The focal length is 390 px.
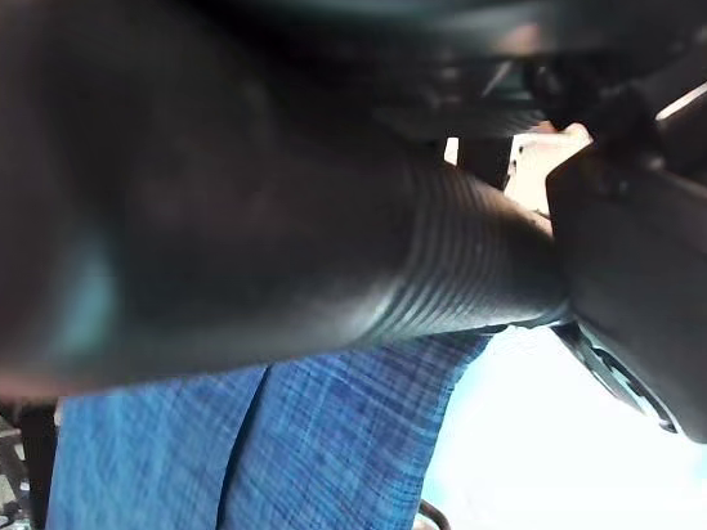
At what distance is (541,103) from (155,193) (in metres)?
0.06

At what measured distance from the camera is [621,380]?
83mm

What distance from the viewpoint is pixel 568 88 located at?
2.37 inches

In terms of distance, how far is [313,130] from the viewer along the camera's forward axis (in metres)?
0.05

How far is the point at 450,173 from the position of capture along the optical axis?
7.0 centimetres

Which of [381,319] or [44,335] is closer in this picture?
[44,335]

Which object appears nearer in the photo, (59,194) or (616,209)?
(59,194)

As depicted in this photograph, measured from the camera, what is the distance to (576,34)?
5.1 centimetres

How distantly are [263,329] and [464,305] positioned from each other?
4.0cm

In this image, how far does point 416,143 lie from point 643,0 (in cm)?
3.6

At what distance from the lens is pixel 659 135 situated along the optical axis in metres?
0.06

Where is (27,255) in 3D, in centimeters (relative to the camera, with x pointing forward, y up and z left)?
(3.7, 0.1, 2.9)

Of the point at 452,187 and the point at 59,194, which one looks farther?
the point at 452,187

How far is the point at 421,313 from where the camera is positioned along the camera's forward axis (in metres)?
0.07

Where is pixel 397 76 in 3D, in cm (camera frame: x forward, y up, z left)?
(5.9, 2.9, -0.7)

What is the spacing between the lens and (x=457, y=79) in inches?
2.35

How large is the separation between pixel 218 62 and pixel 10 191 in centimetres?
2.5

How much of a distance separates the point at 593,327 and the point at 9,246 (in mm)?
93

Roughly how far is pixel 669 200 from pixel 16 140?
82 mm

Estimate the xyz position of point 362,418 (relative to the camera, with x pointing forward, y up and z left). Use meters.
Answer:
(0.124, -0.049, -0.003)

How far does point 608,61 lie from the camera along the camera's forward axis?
0.06m
